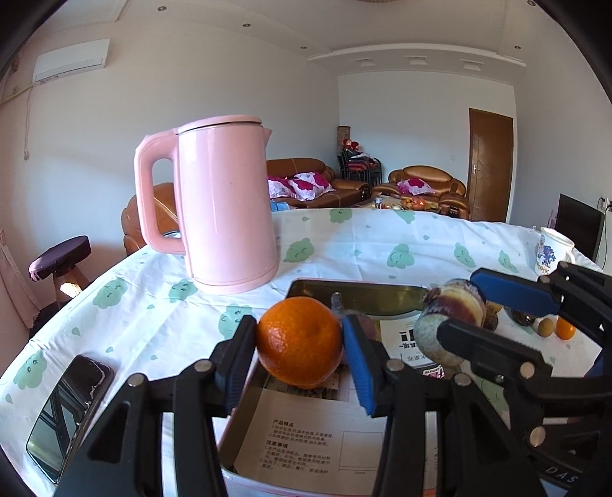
Query: Taking depth into account, what's the distance between the spot at pixel (293, 99) and the spot at pixel (429, 382)?
Result: 394 cm
Query: Tell me the distance from the viewpoint to the spot at pixel (127, 200).
Result: 173 cm
Query: Is it the spot at pixel (391, 252) or the spot at pixel (388, 100) that's farther from the camera?
Result: The spot at pixel (388, 100)
Query: 800 cm — is the spot at pixel (424, 142) closer than that to the camera? (Y/N)
Result: Y
Query: Kindly provide the distance between the spot at pixel (424, 142) and the spot at pixel (119, 263).
Result: 447 cm
Query: The spot at pixel (429, 382) closer than the spot at pixel (119, 263)? (Y/N)
Result: Y
Query: Say the depth of the spot at pixel (293, 99).
Result: 304 cm
